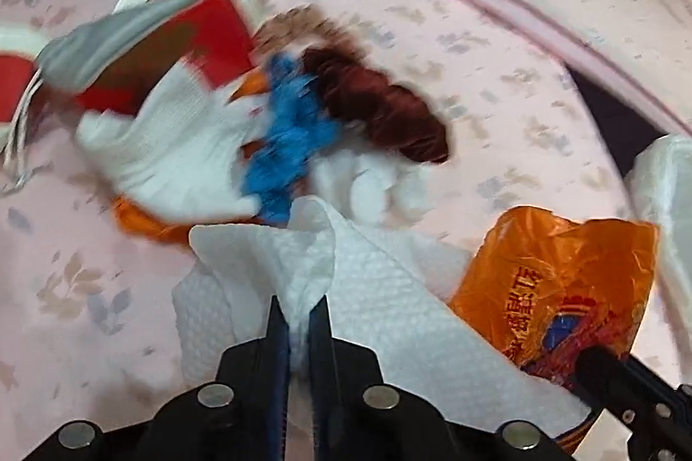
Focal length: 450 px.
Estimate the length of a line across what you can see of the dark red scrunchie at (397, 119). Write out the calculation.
Real size ≈ 8.4 cm
Opposite edges: (302, 64), (449, 151)
Apparent size = √((449 − 302)² + (151 − 64)²) = 171 px
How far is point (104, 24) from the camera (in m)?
0.18
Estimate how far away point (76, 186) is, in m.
0.22
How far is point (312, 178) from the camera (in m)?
0.20
